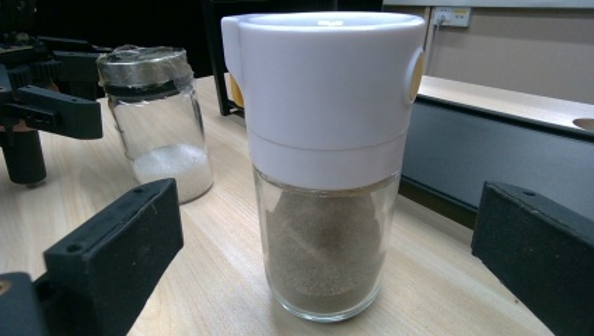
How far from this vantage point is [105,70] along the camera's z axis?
0.201 meters

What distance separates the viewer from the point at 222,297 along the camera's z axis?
174mm

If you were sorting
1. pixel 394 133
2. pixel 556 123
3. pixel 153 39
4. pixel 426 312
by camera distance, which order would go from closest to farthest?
pixel 394 133 → pixel 426 312 → pixel 556 123 → pixel 153 39

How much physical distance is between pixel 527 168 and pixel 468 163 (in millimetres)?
50

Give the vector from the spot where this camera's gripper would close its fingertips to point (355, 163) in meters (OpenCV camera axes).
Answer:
(0.011, -0.008, -0.009)

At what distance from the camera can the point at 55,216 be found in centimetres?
24.4

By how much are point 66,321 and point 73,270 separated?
0.010 metres

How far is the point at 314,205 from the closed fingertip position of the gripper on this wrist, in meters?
0.008

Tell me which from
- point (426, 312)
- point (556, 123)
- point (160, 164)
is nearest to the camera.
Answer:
point (426, 312)

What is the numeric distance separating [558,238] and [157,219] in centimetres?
9.2

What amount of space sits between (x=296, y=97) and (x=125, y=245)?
0.197 feet

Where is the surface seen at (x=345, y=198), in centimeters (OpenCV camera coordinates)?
(1.8, 1.1, 11.2)

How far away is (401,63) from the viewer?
0.090 m

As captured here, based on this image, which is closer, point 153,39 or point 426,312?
point 426,312

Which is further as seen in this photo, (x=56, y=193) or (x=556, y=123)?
(x=556, y=123)

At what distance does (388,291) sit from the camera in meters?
0.173

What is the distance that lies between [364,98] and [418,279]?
0.134m

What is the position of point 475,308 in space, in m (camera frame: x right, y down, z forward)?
(0.096, 0.076, 0.162)

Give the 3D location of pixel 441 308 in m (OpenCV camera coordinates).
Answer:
(0.078, 0.076, 0.162)

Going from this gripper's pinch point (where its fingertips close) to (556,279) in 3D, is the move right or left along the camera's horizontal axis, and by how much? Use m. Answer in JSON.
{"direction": "right", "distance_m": 0.047}

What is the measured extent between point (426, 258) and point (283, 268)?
0.104 meters

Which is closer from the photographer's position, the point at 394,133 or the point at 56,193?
the point at 394,133

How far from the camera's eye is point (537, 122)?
354 millimetres

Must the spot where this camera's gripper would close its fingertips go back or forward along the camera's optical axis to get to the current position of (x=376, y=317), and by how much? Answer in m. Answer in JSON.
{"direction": "forward", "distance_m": 0.047}

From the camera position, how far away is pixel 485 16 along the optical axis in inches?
55.60

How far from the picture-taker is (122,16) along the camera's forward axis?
104.1 cm

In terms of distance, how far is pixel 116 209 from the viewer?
7.0cm
